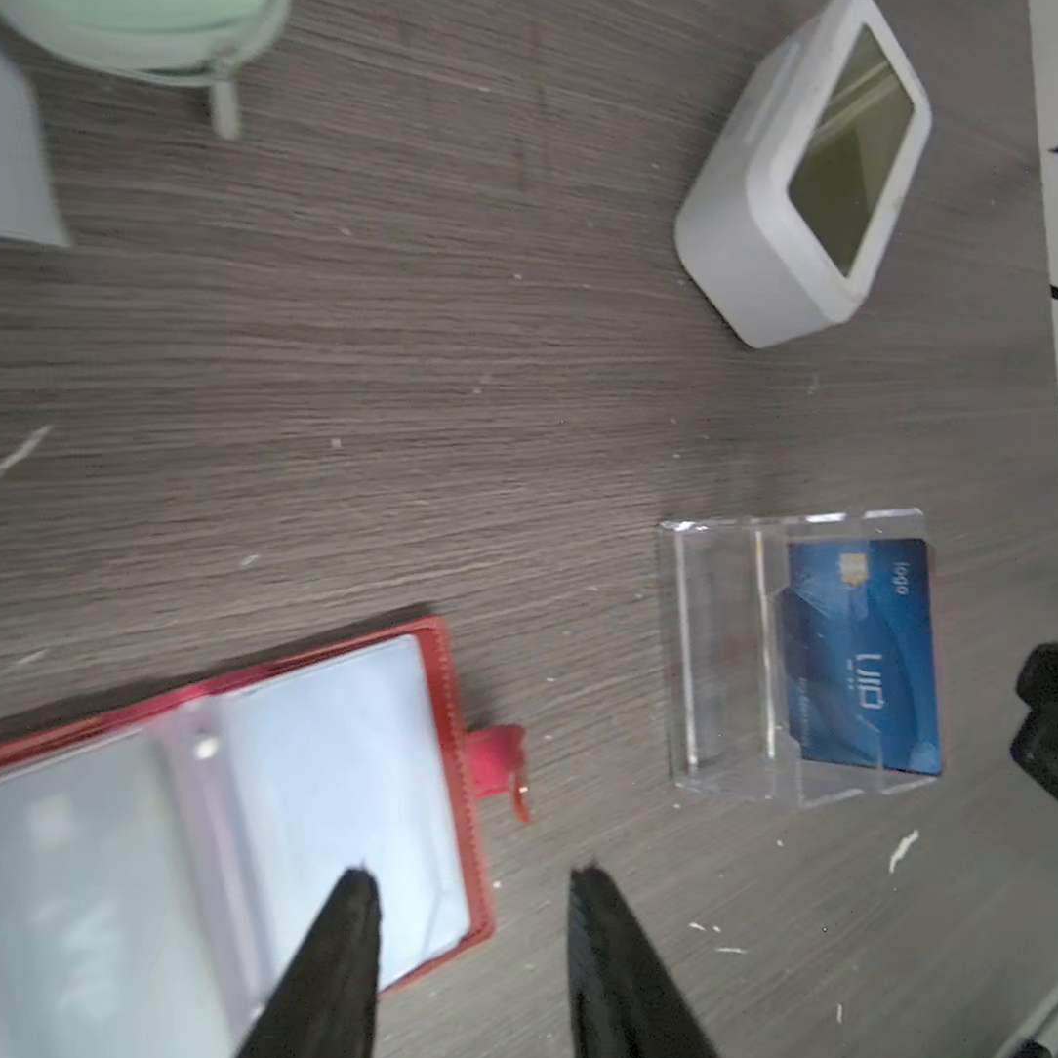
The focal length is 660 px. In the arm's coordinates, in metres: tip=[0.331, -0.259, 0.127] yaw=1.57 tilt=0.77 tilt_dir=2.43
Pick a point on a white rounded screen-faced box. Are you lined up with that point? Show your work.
White rounded screen-faced box: pixel (740, 233)
Spot straight below the gripper: (263, 779)
Gap right in the picture ≈ 0.172 m
Gap up in the picture ≈ 0.179 m
Picture right, in the arm's axes = (cos(yaw), sin(yaw)) = (cos(1.57), sin(1.57)) = (0.001, 1.000)
Picture up, in the arm's axes = (-sin(yaw), cos(yaw)) = (-1.000, 0.001)
Move = gap right · picture right + gap up · picture up = 0.172 · (0.001, 1.000) + 0.179 · (-1.000, 0.001) = (-0.179, 0.172) m
New position = tip + move = (0.331, -0.259) + (-0.179, 0.172) = (0.152, -0.087) m
Distance to move = √((-0.179)² + 0.172²) = 0.248 m
Lined up (within 0.02 m)? 0.248 ≥ 0.02, so no
